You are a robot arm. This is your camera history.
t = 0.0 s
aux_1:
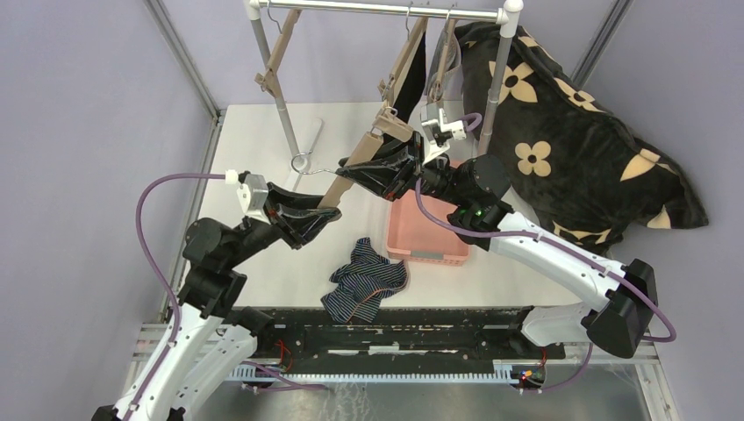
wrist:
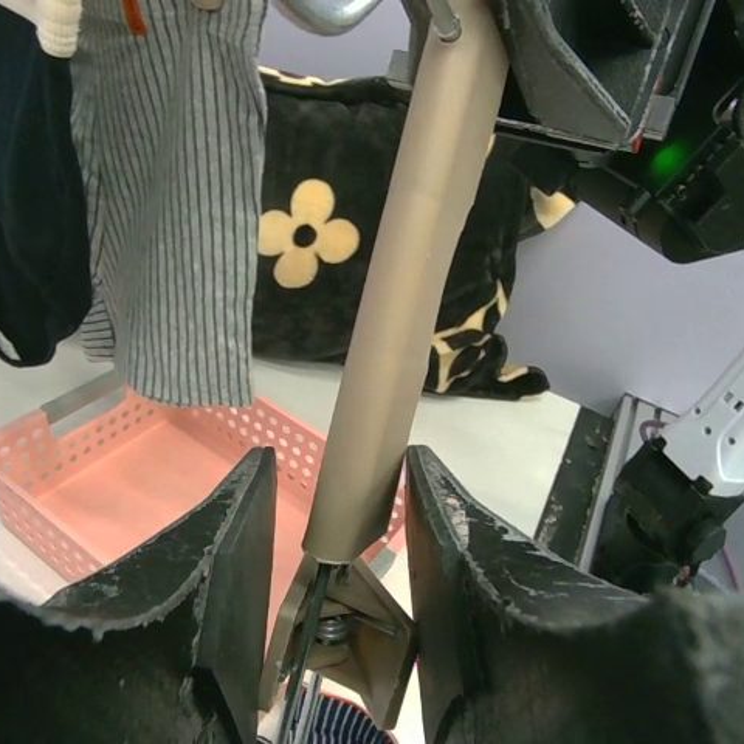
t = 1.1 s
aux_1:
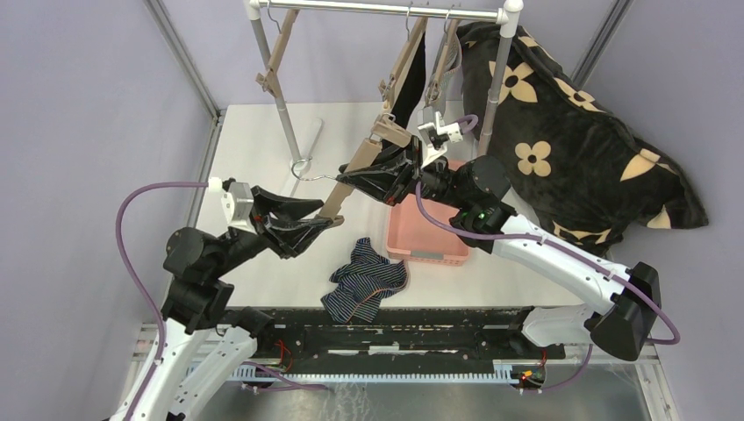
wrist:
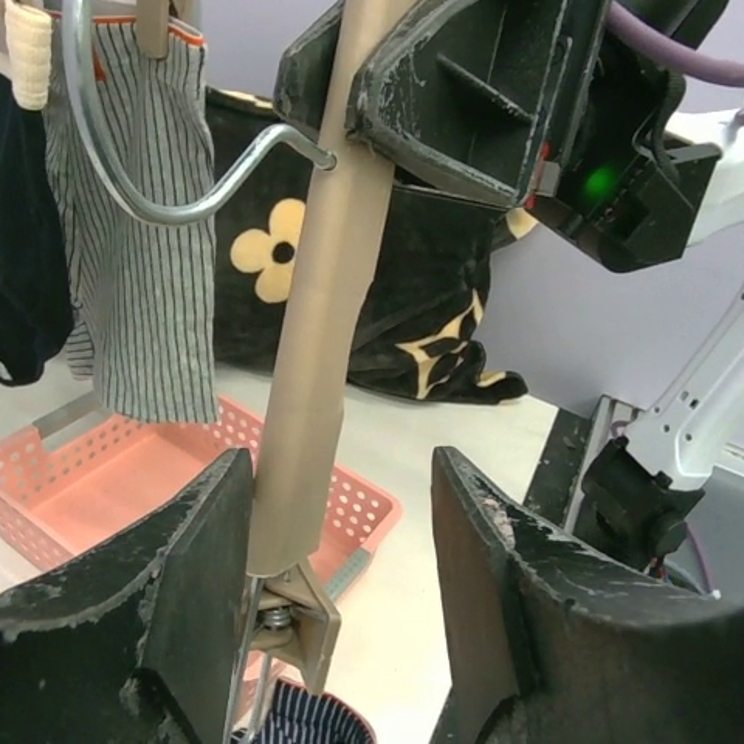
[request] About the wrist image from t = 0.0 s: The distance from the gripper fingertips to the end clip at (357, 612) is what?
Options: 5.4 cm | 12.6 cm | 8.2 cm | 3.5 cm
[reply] 3.5 cm
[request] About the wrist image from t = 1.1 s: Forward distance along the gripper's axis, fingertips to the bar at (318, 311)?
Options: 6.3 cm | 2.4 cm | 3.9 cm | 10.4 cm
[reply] 2.4 cm
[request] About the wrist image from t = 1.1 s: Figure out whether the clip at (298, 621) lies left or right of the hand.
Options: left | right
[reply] left
